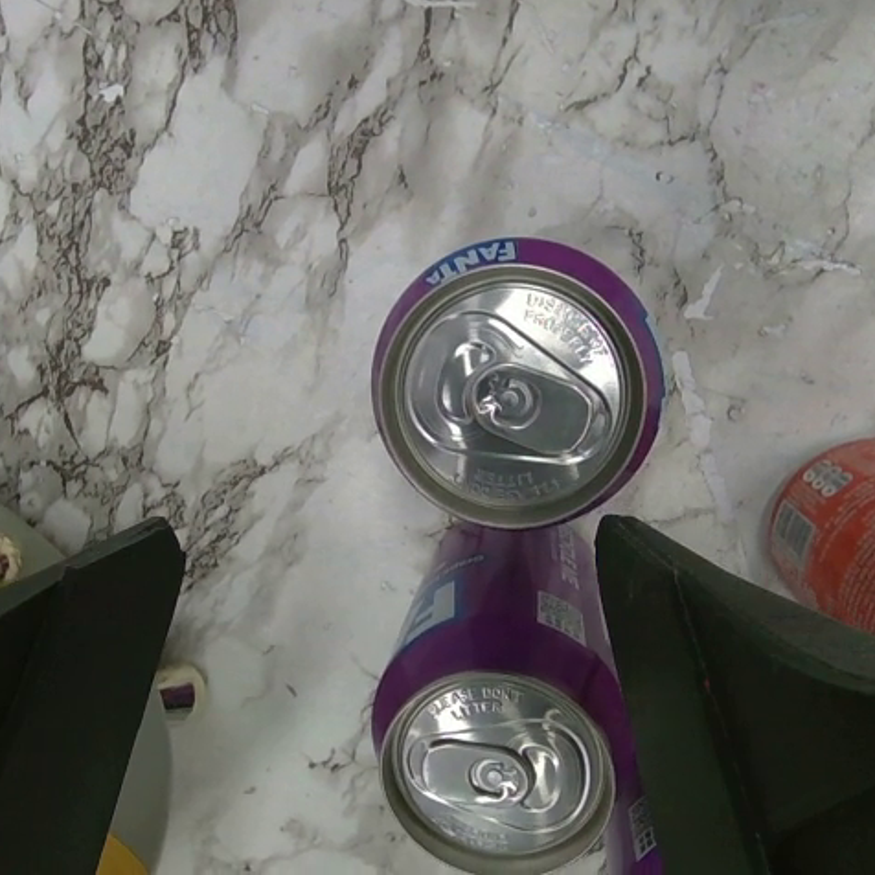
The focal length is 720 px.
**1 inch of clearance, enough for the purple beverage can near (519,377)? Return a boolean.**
False

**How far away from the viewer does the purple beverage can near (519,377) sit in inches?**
5.7 inches

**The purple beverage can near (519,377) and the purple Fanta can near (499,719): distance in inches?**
3.0 inches

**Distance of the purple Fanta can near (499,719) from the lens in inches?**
6.4 inches

